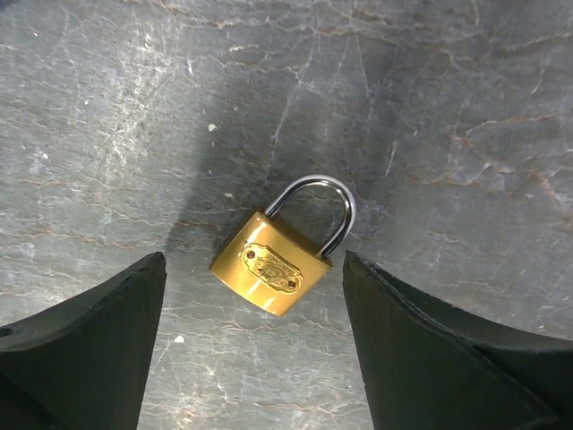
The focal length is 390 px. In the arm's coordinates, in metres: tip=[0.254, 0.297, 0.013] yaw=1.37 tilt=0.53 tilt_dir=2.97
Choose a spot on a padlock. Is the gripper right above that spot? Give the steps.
Padlock: pixel (270, 269)
Spot straight below the gripper: (253, 260)
Gap right in the image ≈ 0.006 m
Gap up in the image ≈ 0.000 m
Image right, in the arm's axes = (cos(yaw), sin(yaw)) = (cos(1.37), sin(1.37)) = (0.199, 0.980)
Image up, in the arm's axes = (-sin(yaw), cos(yaw)) = (-0.980, 0.199)
Move = gap right × image right + gap up × image up = 0.006 × (0.199, 0.980) + 0.000 × (-0.980, 0.199) = (0.001, 0.006) m
Target = tip + move = (0.254, 0.297) + (0.001, 0.006) = (0.255, 0.303) m
Distance to move = √(0.001² + 0.006²) = 0.006 m
Lined up (within 0.02 m)? 0.006 < 0.02, so yes
